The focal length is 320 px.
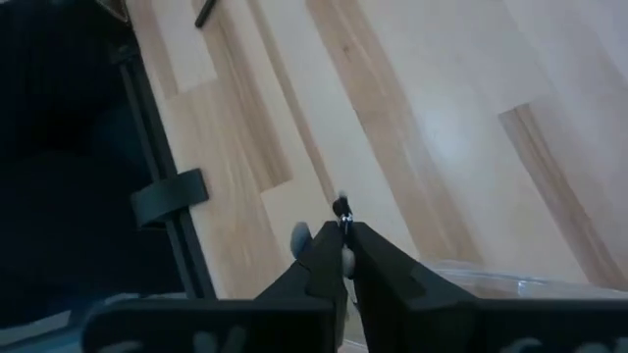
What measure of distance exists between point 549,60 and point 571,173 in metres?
0.083

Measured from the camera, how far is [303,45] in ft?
0.823

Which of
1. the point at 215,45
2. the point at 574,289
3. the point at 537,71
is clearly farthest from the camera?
the point at 215,45

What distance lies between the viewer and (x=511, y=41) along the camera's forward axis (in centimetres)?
23.2

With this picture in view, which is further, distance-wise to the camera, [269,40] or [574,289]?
[269,40]

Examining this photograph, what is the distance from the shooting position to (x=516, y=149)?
0.720 ft

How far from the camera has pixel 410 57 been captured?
9.42 inches

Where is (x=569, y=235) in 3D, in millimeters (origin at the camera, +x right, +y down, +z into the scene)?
(166, 37, 206)

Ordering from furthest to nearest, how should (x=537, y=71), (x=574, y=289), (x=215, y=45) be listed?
(x=215, y=45)
(x=537, y=71)
(x=574, y=289)

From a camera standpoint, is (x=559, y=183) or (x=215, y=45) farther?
(x=215, y=45)

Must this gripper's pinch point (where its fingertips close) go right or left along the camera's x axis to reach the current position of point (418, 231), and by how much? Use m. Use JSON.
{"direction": "right", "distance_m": 0.060}

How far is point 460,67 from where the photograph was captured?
0.234 m

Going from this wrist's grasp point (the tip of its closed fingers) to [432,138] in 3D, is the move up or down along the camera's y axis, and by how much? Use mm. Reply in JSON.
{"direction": "up", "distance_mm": 47}

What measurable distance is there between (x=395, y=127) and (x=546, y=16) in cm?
13.9

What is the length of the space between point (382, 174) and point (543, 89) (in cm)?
12.8

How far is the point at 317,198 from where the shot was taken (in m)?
0.229

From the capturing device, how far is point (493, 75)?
23.0cm

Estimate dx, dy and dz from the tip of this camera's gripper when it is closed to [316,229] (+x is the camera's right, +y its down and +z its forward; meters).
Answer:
(-0.010, 0.017, 0.117)

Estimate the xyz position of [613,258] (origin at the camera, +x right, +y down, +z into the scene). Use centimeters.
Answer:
(18.9, 5.0, 20.1)

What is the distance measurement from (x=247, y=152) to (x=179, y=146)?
0.056 m

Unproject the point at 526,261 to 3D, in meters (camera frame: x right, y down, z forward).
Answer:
(0.138, 0.054, 0.207)

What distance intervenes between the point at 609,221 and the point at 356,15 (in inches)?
8.92

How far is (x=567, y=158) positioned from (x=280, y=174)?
0.198 meters

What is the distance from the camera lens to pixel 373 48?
24.4 cm

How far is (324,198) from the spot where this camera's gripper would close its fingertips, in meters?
0.120

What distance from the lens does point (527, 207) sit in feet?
0.697
